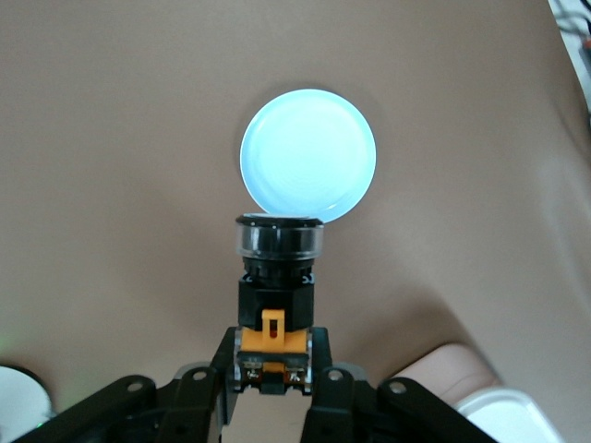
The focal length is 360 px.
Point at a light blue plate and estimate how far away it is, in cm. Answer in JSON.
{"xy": [308, 145], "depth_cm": 49.5}
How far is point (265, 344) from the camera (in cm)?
12.6
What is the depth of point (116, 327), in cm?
58.1
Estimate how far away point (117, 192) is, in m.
0.506
